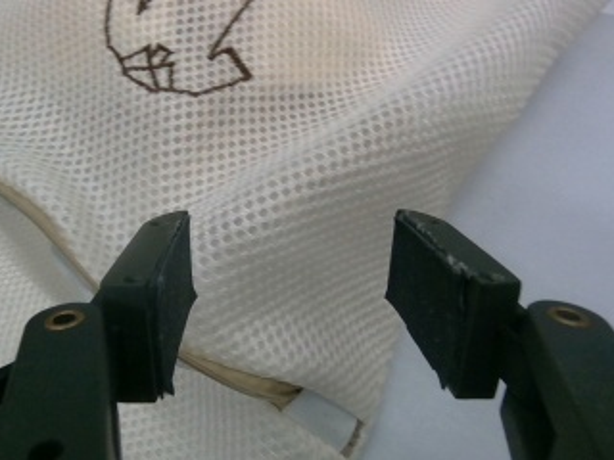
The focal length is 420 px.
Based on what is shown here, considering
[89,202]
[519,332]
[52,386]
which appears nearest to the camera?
[52,386]

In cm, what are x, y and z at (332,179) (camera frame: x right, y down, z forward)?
(0.7, -1.5, 12.8)

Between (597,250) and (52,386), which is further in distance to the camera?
(597,250)

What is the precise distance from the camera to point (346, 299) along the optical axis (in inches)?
5.71

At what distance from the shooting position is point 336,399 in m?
0.137

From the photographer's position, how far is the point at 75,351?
58 mm

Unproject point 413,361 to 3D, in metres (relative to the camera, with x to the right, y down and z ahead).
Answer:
(0.041, 0.051, 0.167)

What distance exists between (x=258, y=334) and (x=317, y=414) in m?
0.044

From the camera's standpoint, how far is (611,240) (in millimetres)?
190

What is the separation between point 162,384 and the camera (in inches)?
2.79

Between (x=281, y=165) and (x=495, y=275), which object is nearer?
(x=495, y=275)

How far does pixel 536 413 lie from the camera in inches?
2.64

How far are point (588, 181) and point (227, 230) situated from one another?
177 millimetres

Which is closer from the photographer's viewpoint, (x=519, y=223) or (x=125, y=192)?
(x=125, y=192)

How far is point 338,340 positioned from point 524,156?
144 mm

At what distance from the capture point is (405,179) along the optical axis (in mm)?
152

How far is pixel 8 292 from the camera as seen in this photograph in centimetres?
18.1

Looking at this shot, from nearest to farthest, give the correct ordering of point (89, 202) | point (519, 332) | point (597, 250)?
point (519, 332), point (89, 202), point (597, 250)

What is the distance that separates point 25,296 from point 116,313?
0.488 feet

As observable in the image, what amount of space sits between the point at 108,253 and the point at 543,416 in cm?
13.4

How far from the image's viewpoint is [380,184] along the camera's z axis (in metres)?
0.141

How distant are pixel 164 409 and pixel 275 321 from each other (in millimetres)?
58

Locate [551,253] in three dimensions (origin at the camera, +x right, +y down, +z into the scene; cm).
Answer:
(10.4, 1.0, 18.9)
